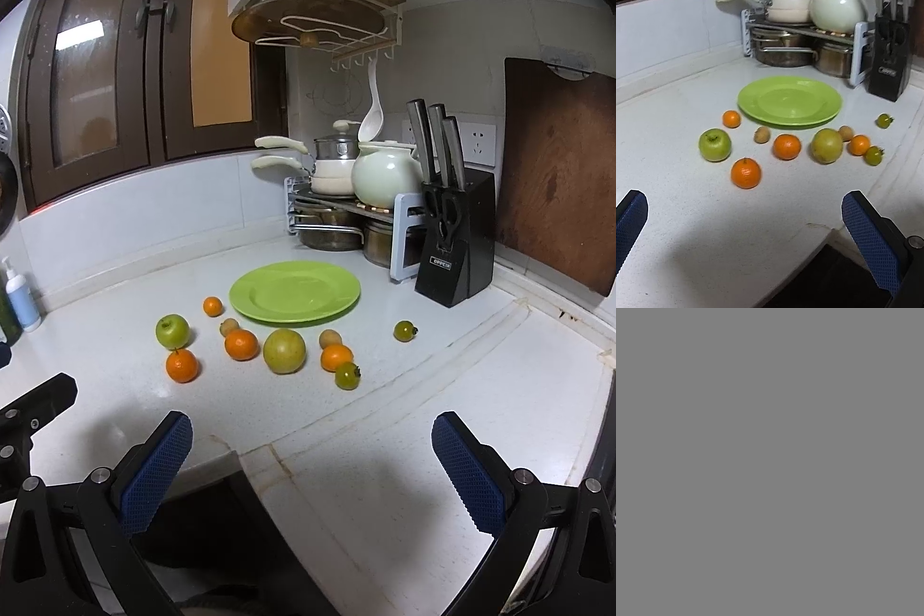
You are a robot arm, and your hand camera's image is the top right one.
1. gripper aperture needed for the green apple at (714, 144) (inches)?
I'd estimate 2.0 inches.
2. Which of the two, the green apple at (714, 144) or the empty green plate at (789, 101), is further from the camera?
That's the empty green plate.
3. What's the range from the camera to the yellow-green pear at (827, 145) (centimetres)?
Somewhere near 31.9 centimetres.
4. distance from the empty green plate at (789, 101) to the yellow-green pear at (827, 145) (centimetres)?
I get 20.3 centimetres.
